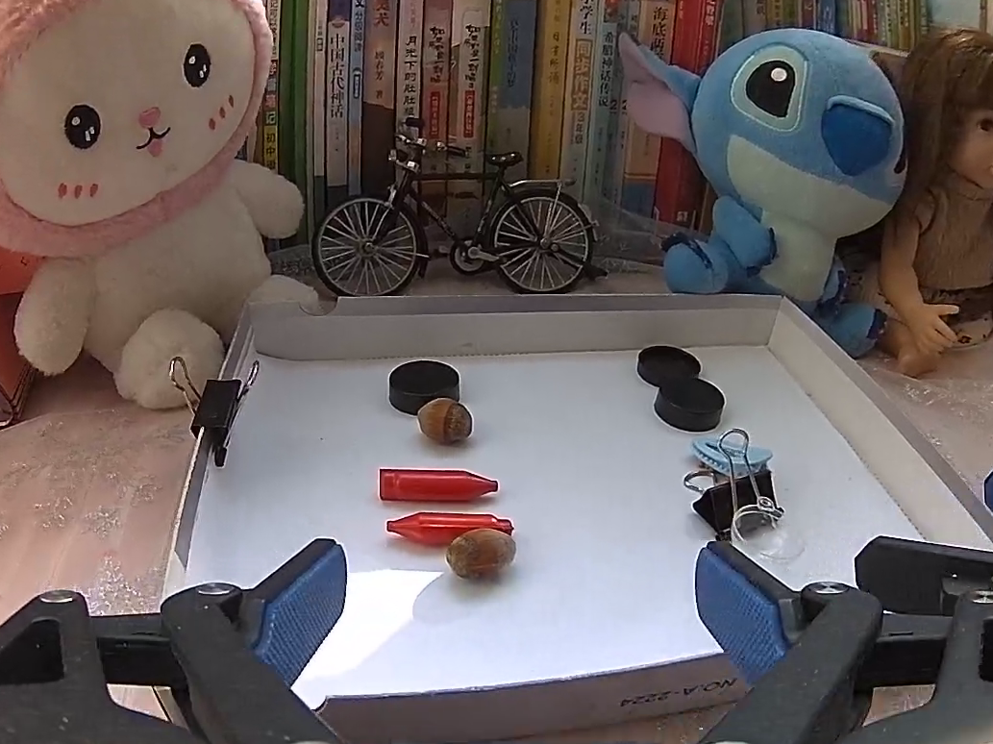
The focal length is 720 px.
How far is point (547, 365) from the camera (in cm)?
37.4
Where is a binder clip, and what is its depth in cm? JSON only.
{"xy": [217, 408], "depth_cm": 26.4}
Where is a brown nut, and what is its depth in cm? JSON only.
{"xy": [484, 551], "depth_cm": 24.1}
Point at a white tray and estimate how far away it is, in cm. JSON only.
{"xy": [590, 633], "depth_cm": 23.2}
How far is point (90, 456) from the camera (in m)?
0.28
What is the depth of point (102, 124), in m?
0.23
